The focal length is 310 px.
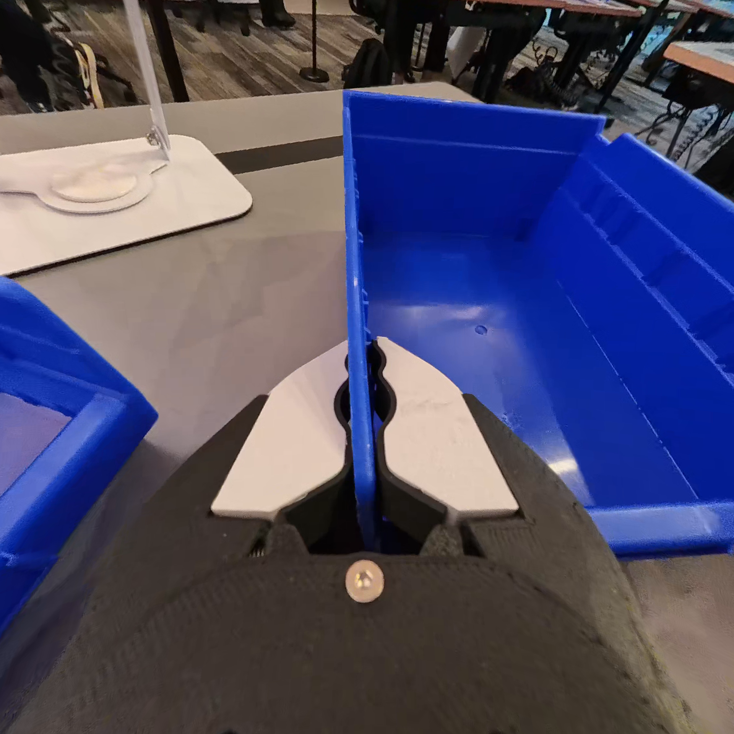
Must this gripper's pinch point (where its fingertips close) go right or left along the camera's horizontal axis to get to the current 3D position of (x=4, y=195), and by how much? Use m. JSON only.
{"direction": "left", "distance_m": 0.298}

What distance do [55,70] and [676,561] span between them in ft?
8.544

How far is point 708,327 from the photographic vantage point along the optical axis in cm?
17.3

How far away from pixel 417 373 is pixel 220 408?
0.138 meters

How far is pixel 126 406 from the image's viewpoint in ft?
0.428

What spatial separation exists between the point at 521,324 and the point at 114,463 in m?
0.271

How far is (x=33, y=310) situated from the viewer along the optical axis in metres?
0.096

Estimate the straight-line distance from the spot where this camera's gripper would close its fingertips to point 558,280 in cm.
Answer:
23.0

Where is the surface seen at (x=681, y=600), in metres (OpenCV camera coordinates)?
(0.170, 0.126, 0.166)

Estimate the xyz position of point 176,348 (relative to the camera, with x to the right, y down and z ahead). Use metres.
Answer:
(-0.126, -0.012, 0.205)

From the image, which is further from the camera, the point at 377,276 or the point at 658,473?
the point at 377,276

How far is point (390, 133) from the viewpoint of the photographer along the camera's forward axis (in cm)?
24.0

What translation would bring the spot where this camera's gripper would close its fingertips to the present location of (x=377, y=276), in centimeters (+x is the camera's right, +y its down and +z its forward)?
(0.9, -6.7, 12.1)

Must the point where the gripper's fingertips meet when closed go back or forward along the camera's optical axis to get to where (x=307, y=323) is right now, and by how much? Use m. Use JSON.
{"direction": "forward", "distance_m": 0.090}

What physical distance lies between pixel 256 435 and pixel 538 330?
0.779 feet

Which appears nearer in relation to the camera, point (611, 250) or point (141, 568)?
point (141, 568)

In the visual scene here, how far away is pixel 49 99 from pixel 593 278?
2.510 meters

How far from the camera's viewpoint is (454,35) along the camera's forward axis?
8.628 feet

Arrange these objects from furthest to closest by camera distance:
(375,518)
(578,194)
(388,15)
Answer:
(388,15) → (578,194) → (375,518)

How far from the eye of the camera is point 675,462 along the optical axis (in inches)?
7.35

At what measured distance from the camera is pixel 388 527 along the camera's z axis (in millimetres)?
94

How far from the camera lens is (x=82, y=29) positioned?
2369 mm

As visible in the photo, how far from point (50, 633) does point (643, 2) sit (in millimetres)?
4691

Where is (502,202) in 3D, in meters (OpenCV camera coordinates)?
(0.126, -0.153, 0.287)

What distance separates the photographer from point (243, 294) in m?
0.239

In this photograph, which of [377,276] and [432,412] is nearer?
[432,412]

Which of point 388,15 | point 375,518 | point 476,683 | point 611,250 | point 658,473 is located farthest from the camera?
point 388,15
